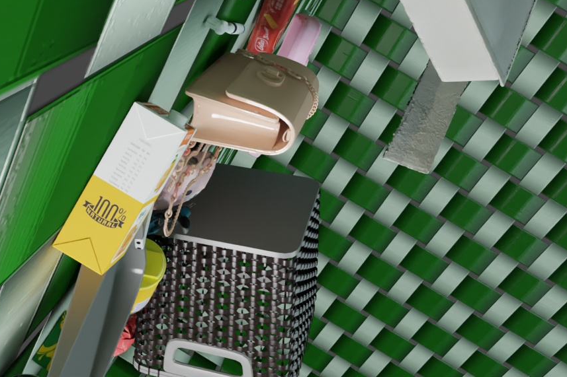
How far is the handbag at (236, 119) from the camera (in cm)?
66.1
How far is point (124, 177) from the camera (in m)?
0.42
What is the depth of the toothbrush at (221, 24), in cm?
56.8
